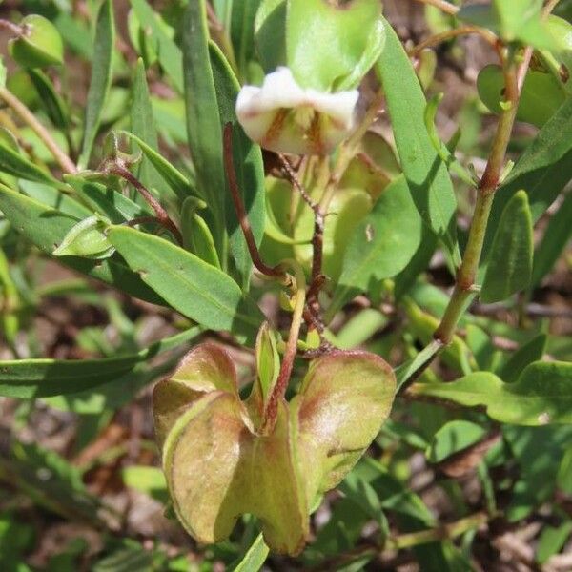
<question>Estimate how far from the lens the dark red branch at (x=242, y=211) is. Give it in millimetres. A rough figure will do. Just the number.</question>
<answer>208</answer>
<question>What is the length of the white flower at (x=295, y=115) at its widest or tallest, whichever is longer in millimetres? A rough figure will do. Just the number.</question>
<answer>15</answer>
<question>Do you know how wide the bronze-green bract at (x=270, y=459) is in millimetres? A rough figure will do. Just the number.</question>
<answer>31</answer>
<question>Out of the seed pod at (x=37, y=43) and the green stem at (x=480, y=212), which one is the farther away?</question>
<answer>seed pod</answer>
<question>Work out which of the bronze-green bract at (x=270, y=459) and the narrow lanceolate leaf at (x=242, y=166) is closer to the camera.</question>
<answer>bronze-green bract</answer>
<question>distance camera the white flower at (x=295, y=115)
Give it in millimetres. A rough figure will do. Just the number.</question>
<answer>188</answer>
